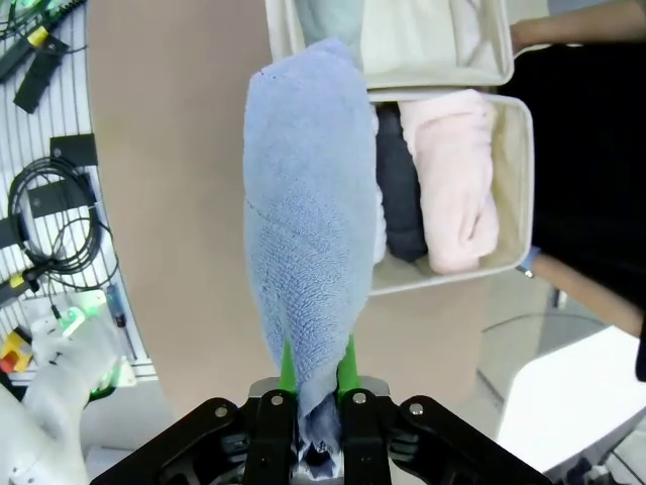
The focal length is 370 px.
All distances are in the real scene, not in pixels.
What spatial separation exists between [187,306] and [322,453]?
18.53 inches

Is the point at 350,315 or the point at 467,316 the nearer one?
the point at 350,315

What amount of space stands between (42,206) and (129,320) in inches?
11.45

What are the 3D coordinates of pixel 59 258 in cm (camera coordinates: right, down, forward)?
(-52.9, 1.5, 60.0)

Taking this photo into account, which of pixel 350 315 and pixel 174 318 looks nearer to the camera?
pixel 350 315

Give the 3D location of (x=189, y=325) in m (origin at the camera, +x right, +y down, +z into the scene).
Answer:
(-0.210, 0.118, 0.542)

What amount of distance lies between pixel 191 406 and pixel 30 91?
0.669 m

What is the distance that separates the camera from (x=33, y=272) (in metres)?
0.569

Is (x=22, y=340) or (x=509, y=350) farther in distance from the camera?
(x=509, y=350)

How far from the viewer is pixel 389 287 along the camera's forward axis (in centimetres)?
42.0

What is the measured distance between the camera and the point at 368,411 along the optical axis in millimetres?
96

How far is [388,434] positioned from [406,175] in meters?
0.382

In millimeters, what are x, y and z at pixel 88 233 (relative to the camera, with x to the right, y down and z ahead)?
(-447, -31, 598)

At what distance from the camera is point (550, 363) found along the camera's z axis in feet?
2.426

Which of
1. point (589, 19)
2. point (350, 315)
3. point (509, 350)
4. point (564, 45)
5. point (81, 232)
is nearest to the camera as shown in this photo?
point (350, 315)

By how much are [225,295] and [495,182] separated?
16.88 inches

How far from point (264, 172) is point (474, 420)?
7.862 feet

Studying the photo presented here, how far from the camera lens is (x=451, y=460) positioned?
0.266 ft

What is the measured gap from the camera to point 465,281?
1.965 ft

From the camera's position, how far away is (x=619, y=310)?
0.445 metres

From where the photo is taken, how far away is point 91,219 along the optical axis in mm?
589

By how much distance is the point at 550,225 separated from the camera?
0.514m

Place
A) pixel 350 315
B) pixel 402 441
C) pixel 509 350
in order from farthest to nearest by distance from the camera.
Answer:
1. pixel 509 350
2. pixel 350 315
3. pixel 402 441
